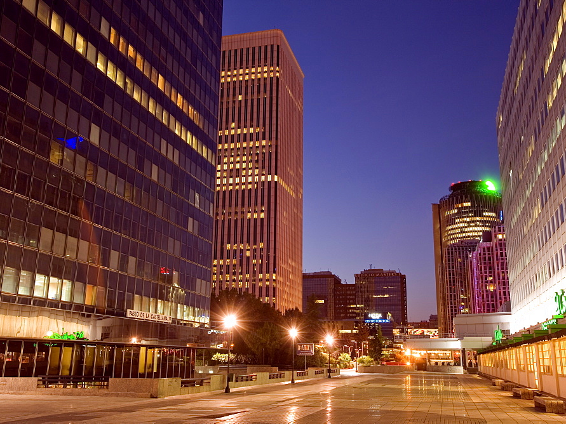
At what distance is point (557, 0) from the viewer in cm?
4740

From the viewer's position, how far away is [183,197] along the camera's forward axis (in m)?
67.4

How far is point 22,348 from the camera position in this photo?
41559mm

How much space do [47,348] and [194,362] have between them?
25.7m

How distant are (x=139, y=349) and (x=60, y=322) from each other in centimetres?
1317

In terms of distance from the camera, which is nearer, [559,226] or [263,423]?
[263,423]

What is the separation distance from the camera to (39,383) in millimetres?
36651

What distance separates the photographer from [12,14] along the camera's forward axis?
41.6m

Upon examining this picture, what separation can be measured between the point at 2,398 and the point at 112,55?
3575 cm

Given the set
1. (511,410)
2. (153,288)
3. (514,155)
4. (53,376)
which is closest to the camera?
(511,410)

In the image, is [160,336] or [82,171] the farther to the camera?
[160,336]

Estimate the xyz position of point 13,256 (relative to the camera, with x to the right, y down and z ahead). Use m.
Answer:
(-19.88, 3.31, 40.12)

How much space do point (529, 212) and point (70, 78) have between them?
56.1 meters

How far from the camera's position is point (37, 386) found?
119 ft

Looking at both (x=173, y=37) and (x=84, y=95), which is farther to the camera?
(x=173, y=37)

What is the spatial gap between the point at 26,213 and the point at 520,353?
41.1m

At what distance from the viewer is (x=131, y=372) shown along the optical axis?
55292 millimetres

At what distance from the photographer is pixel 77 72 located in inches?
1928

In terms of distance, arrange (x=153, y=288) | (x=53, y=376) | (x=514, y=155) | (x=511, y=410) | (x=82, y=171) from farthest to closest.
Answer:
(x=514, y=155) > (x=153, y=288) > (x=82, y=171) > (x=53, y=376) > (x=511, y=410)

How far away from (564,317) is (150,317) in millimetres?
40933

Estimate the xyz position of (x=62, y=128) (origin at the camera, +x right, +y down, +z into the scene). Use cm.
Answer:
(-1881, -713, 4629)

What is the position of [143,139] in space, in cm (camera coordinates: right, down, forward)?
(-1535, -803, 5970)

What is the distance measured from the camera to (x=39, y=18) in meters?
44.5
